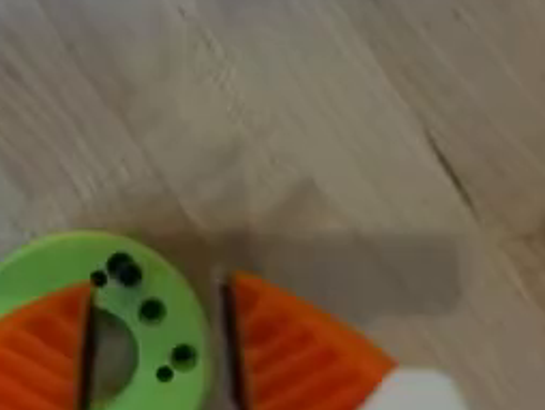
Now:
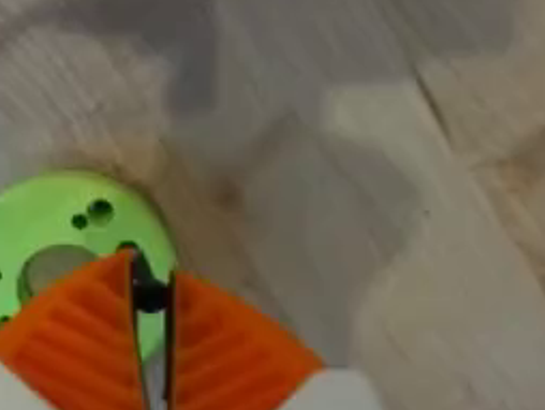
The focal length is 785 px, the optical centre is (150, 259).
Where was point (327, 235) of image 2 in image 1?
[354, 315]
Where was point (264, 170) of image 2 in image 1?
[284, 243]
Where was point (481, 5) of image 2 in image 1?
[492, 78]
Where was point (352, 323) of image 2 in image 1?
out of view
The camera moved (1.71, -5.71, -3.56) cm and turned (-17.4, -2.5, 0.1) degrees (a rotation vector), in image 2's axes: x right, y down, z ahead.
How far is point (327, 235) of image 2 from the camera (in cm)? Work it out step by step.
Same point in image 1: (354, 315)
Lens distortion: small
Corrected for the turn = (354, 315) rotated by (17.4, 2.5, -0.1) degrees = (397, 72)
Shift in y = 72 - 235 = -163 px
Pixels from centre = 72 - 259 = -187 px
Depth = (focal length × move down - pixels from centre × move ahead) / shift = (785 × (-5.71) - (-187) × (-3.56)) / (-163) = (-4482.35 - 665.72) / (-163) = -5148.07 / (-163) = 31.6 cm
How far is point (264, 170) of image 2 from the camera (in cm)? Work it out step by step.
Same point in image 1: (284, 243)
Lens distortion: small
Corrected for the turn = (284, 243) rotated by (17.4, 2.5, -0.1) degrees = (328, -6)
Shift in y = -6 - 170 = -176 px
Pixels from centre = -6 - 259 = -265 px
Depth = (focal length × move down - pixels from centre × move ahead) / shift = (785 × (-5.71) - (-265) × (-3.56)) / (-176) = (-4482.35 - 943.4) / (-176) = -5425.75 / (-176) = 30.8 cm
